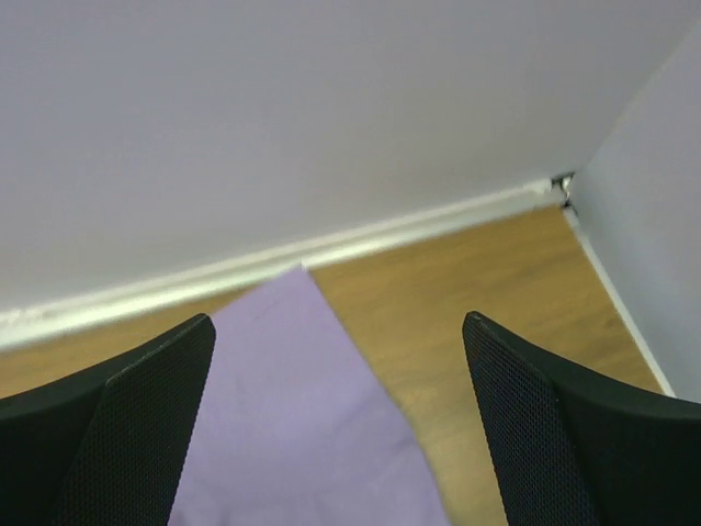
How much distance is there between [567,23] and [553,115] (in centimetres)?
9.1

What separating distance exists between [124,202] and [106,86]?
97 millimetres

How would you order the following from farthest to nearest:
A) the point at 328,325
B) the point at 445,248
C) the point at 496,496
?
the point at 445,248, the point at 328,325, the point at 496,496

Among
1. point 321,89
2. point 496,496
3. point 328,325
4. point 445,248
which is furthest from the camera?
point 445,248

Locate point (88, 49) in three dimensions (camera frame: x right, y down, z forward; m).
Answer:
(-0.122, -0.099, 0.199)

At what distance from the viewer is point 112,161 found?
0.262m

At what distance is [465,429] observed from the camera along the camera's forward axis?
1.100 feet

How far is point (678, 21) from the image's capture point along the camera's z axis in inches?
11.38

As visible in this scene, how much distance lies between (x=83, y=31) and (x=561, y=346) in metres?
0.385

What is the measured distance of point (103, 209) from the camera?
0.296 m

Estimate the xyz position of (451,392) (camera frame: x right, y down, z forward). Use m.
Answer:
(0.082, 0.105, 0.347)

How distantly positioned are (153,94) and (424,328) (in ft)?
0.865

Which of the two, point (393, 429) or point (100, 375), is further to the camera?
point (393, 429)

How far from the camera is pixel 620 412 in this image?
0.064 meters

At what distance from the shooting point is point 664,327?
378mm

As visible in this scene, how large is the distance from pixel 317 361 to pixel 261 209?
13.3cm

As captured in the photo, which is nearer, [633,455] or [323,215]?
[633,455]

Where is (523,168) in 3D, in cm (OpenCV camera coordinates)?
(16.4, -8.9, 40.5)

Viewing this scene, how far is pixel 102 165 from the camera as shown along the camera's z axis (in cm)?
26.2

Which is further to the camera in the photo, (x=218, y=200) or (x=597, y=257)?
(x=597, y=257)

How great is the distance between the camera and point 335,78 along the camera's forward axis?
0.830 ft

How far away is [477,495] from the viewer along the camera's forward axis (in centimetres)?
31.6

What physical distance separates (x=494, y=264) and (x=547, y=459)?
32.5 centimetres
